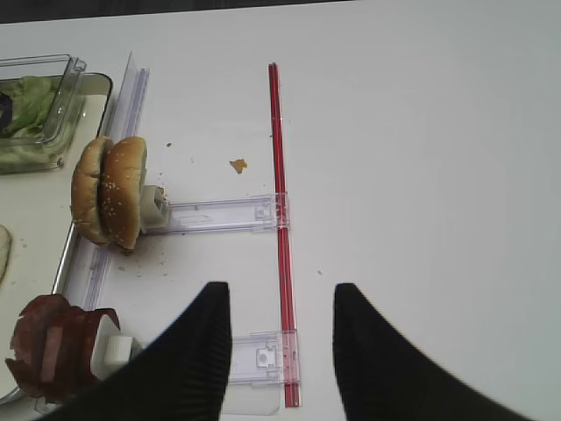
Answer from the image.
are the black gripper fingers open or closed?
open
Camera distance of the spot at pixel (x=138, y=110)?
~49.1 centimeters
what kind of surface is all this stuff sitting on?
a plain white tabletop
How far is the crumb at (x=237, y=164) from me, looking through this camera?
~43.7 centimeters
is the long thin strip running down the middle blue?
red
